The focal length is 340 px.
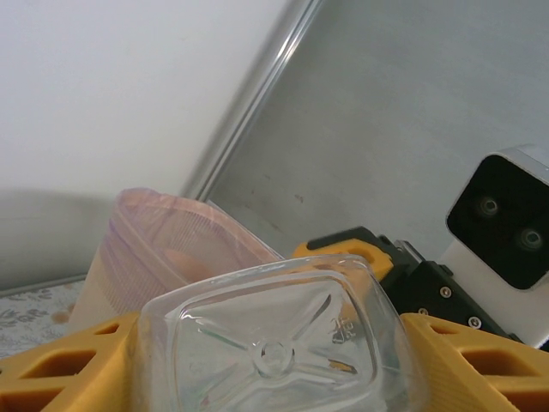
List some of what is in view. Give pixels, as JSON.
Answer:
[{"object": "clear bottle", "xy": [274, 342]}]

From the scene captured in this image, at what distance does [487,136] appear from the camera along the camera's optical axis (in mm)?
701

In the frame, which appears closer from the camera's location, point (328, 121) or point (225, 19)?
point (225, 19)

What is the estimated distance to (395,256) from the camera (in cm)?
16.1

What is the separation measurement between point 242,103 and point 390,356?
0.86 metres

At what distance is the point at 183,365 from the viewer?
6.9cm

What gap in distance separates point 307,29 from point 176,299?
0.90 m

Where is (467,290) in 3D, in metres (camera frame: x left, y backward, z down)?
(-0.093, -0.158, 0.040)

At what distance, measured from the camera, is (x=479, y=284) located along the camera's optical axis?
153mm

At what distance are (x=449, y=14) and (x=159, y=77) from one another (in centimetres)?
62.7

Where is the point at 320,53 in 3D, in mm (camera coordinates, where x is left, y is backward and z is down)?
(-123, -836, -379)

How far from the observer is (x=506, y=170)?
5.17 inches

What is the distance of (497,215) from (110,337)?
0.479ft

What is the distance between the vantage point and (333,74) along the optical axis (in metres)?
0.82

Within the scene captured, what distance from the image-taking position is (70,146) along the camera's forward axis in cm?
57.8

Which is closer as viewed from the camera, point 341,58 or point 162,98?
point 162,98

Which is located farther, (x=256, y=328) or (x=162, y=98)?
(x=162, y=98)

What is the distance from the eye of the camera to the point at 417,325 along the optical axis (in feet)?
0.27
